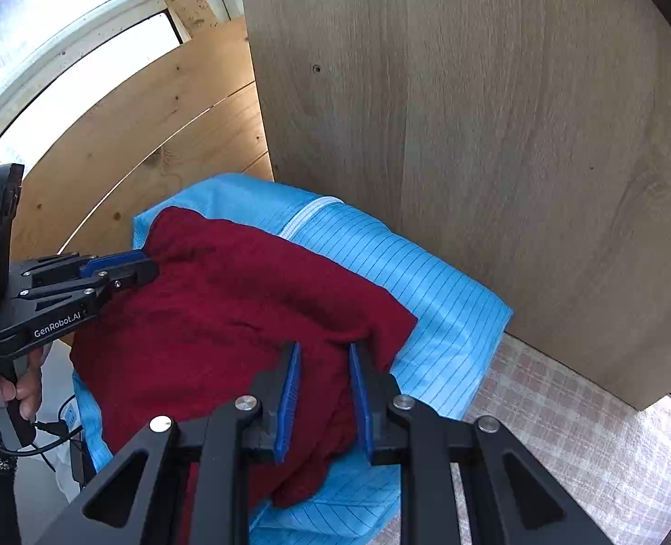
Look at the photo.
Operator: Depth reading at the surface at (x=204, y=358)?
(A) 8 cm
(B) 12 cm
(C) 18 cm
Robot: B
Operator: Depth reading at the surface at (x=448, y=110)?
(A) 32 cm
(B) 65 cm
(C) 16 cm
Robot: C
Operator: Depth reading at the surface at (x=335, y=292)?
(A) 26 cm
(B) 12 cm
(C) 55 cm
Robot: B
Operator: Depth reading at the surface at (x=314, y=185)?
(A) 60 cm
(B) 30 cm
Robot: B
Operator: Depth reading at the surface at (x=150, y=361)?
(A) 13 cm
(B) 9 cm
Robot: A
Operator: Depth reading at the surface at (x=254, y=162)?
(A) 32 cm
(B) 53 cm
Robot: A
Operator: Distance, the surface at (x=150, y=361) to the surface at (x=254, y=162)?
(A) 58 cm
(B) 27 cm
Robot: B
